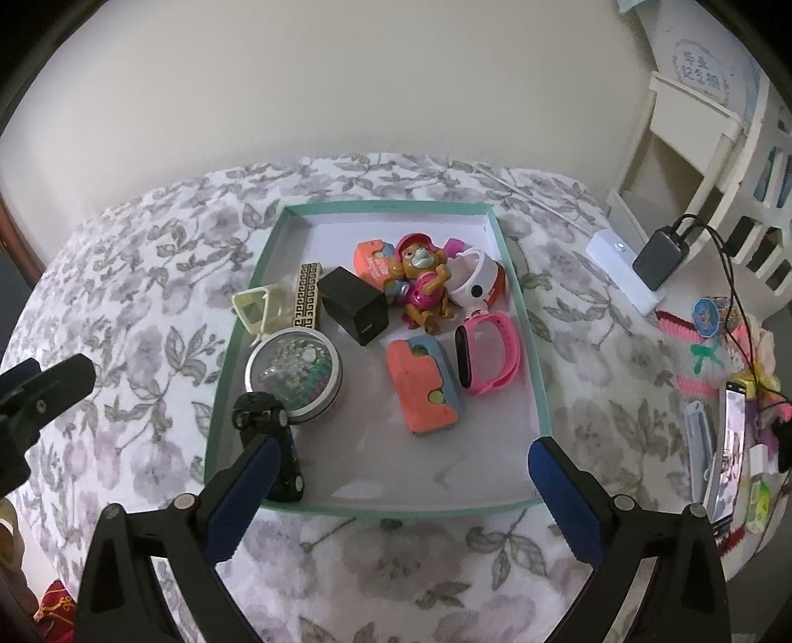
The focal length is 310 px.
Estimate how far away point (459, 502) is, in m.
0.182
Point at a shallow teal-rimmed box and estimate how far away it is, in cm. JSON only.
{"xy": [364, 208], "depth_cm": 30.5}
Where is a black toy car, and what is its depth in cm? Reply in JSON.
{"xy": [257, 414], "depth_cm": 16.1}
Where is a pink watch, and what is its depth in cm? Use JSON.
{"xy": [463, 338], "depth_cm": 21.1}
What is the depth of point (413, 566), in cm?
16.1
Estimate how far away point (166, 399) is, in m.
0.213
